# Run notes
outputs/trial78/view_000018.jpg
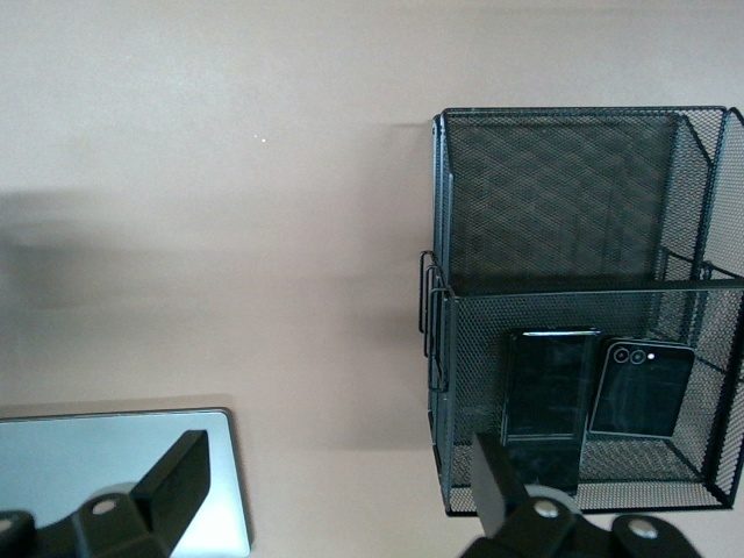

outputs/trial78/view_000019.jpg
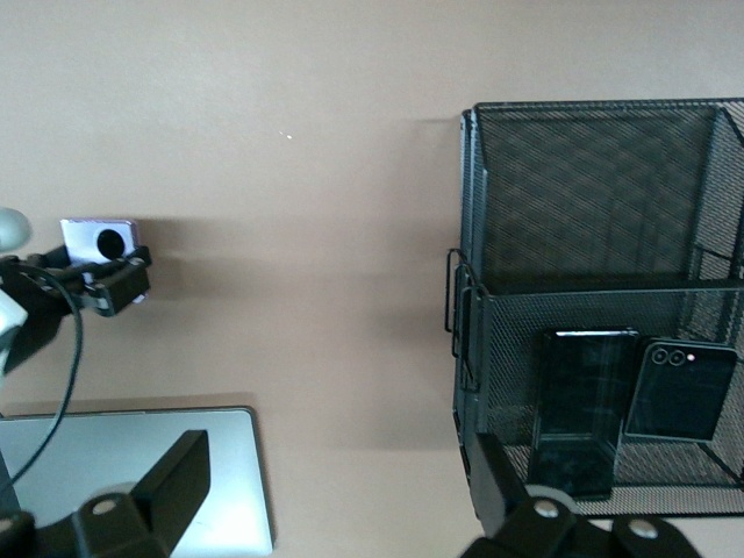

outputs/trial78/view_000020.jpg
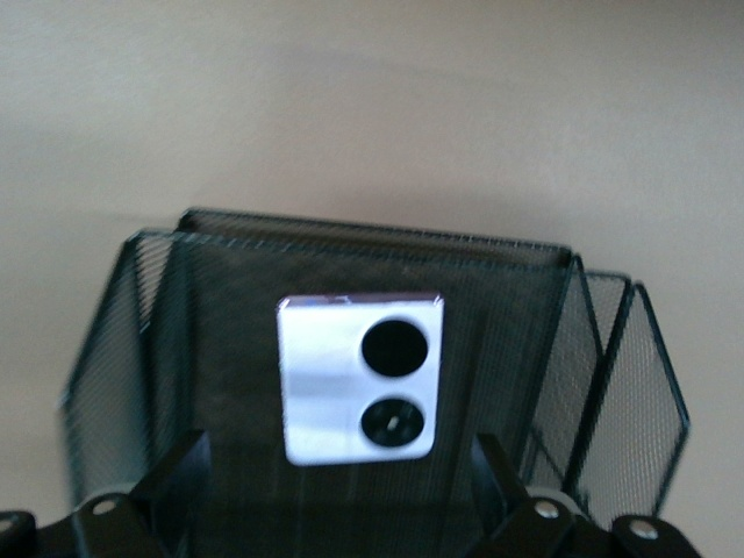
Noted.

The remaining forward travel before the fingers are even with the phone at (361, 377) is 5 cm.
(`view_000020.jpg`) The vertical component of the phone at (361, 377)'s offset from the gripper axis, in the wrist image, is 1 cm up.
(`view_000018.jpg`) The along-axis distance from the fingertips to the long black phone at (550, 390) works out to 19 cm.
